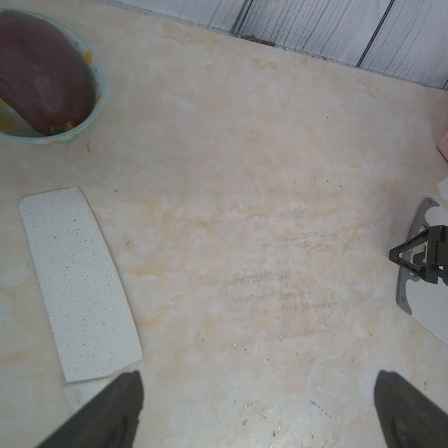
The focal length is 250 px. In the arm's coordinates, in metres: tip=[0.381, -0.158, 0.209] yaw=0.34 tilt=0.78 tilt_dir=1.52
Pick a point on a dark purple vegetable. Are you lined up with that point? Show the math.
Dark purple vegetable: pixel (32, 77)
Where the gripper would land if lowered vertically: (186, 324)
Error right in the picture ≈ -0.138 m
Error up in the picture ≈ 0.186 m
Picture right, in the arm's axes = (cos(yaw), sin(yaw)) = (cos(0.34), sin(0.34)) = (0.943, 0.333)
Picture up, in the arm's axes = (-sin(yaw), cos(yaw)) = (-0.333, 0.943)
Move = error right · picture right + error up · picture up = -0.138 · (0.943, 0.333) + 0.186 · (-0.333, 0.943) = (-0.192, 0.129) m
Target = tip + move = (0.381, -0.158) + (-0.192, 0.129) = (0.189, -0.029) m
Distance to move = √((-0.192)² + 0.129²) = 0.231 m
Lined up (within 0.02 m)? 0.231 ≥ 0.02, so no
